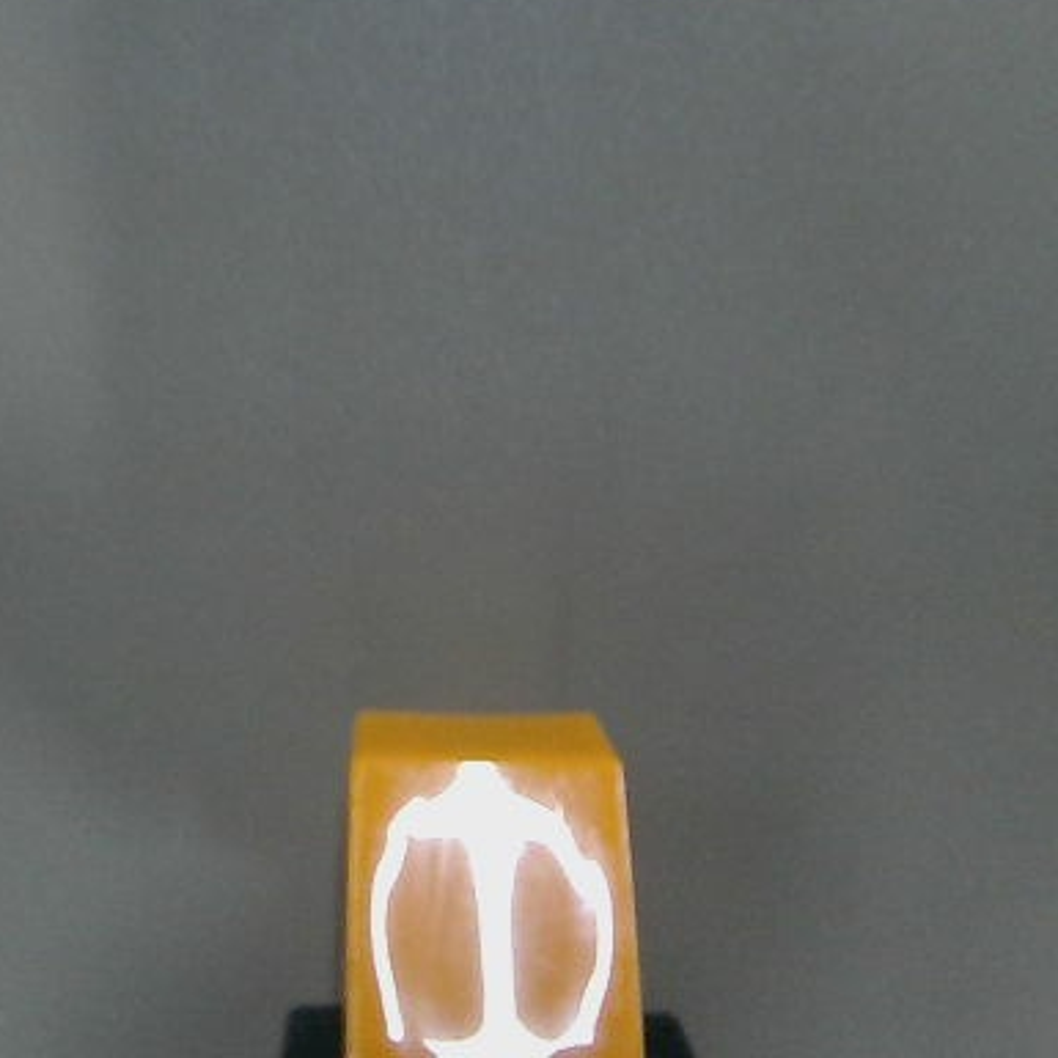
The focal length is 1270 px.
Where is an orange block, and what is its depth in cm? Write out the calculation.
Location: (490, 867)
Opposite edges: (350, 884), (630, 884)
Size in the image = 630 - 350 = 280 px
Physical size ≈ 3.0 cm
Depth = focal length × physical size / size in the image = 1270 × 3.0 / 280 = 13.6 cm
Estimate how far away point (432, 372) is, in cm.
18.3
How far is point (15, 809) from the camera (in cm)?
18.7
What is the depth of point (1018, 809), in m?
0.182
